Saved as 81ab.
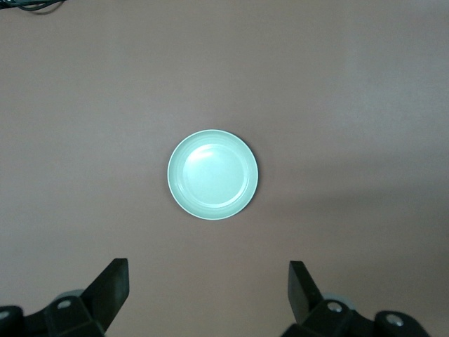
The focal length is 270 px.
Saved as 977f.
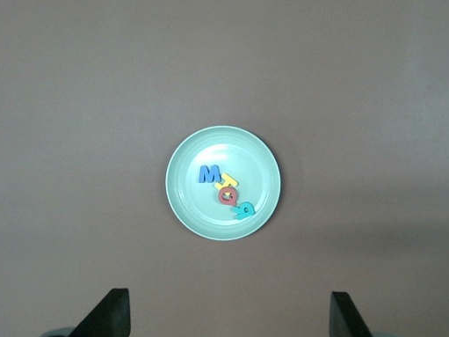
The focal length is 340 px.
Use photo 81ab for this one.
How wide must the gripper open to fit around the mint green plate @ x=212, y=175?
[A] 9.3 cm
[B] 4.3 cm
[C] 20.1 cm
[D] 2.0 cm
[C] 20.1 cm
